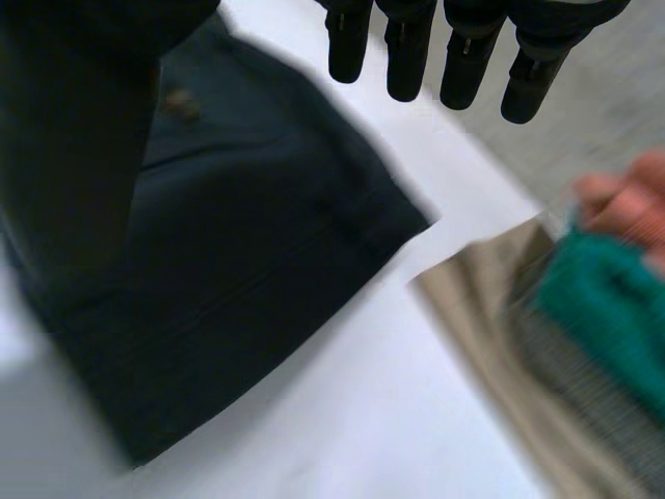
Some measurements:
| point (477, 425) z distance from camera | 27.5 centimetres |
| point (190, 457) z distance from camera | 16.5 centimetres |
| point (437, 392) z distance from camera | 27.2 centimetres |
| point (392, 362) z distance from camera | 26.4 centimetres |
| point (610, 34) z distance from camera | 50.8 centimetres |
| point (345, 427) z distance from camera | 21.5 centimetres |
